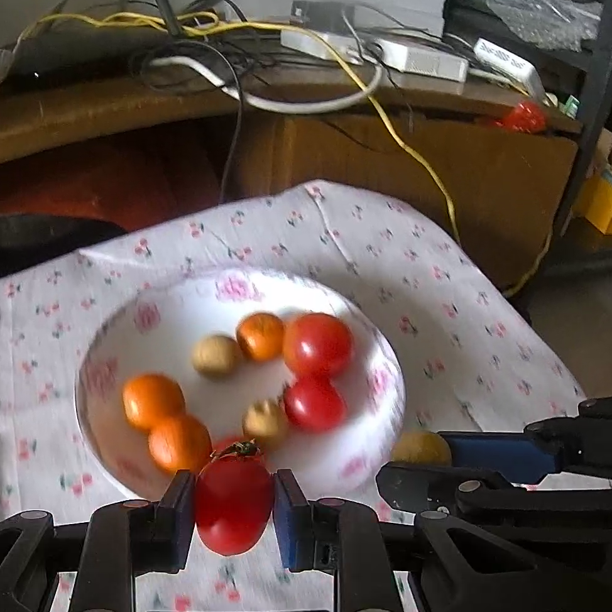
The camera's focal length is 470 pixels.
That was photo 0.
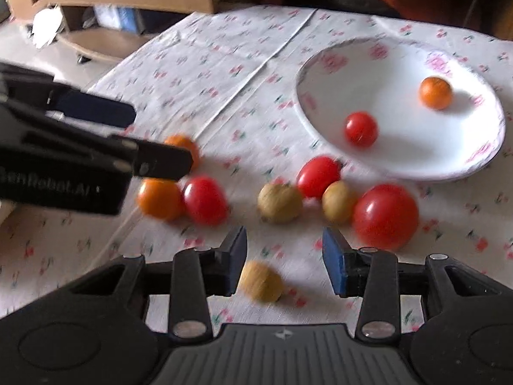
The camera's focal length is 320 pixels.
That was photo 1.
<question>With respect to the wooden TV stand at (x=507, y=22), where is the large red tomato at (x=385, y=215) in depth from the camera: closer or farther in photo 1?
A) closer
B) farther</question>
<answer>A)</answer>
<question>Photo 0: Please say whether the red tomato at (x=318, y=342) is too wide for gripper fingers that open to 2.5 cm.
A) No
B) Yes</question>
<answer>B)</answer>
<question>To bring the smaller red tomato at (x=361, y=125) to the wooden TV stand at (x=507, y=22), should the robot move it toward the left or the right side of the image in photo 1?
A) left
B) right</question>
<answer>B)</answer>
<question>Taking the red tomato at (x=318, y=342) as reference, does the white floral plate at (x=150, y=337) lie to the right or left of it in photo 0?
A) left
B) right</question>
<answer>A)</answer>
